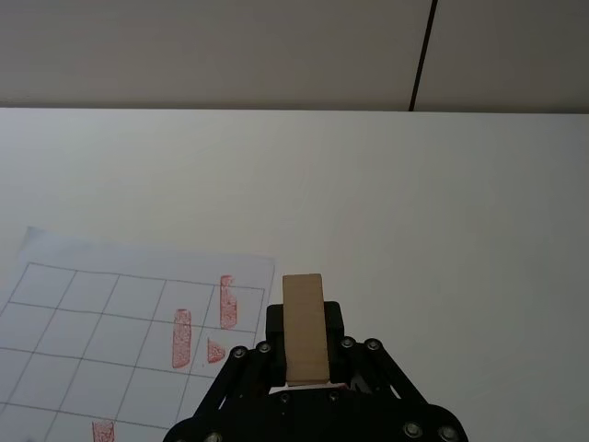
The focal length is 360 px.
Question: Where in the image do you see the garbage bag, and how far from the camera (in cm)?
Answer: Not in the image.

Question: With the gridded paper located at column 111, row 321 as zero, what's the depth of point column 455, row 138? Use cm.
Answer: 7.5

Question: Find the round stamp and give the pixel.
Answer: Round stamp not found.

